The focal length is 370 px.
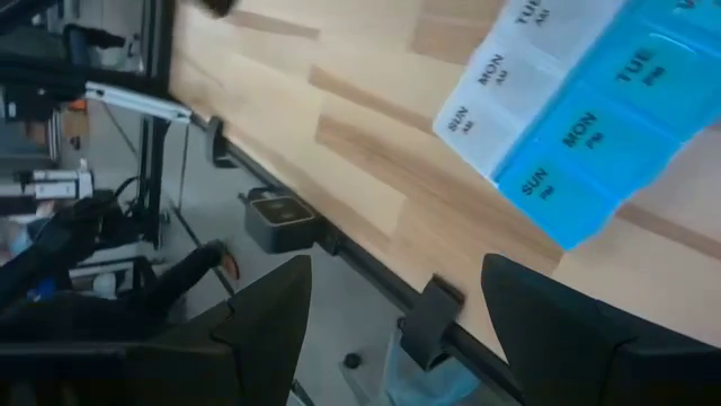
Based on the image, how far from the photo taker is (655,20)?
0.12 metres

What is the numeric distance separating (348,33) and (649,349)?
0.28 m

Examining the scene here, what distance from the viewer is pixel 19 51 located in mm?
469

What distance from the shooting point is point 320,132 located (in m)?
0.31

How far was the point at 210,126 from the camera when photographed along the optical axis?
18.27 inches

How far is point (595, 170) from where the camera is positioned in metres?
0.14

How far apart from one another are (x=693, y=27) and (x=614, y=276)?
10.3 cm

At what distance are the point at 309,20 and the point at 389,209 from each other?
0.18m

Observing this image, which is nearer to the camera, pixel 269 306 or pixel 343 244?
pixel 269 306

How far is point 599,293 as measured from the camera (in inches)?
6.72

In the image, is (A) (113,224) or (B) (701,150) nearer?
(B) (701,150)

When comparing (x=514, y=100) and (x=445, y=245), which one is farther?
(x=445, y=245)

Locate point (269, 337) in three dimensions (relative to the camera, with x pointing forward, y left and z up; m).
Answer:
(0.072, 0.018, -0.026)

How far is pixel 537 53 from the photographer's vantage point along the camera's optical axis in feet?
0.50

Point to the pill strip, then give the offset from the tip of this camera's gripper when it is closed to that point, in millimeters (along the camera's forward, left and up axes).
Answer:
(586, 103), offset (31, -76, 58)

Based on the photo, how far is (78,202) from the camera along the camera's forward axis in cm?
61.6

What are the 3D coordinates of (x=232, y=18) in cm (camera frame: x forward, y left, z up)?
(41.5, 14.7, 21.3)

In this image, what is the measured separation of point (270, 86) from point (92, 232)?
0.47 m
